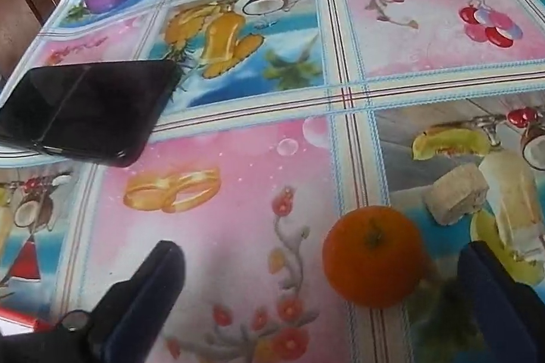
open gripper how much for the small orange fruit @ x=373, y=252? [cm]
3.3 cm.

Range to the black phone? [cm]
19.4 cm.

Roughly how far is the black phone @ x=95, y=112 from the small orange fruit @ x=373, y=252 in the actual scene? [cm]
18.4 cm.

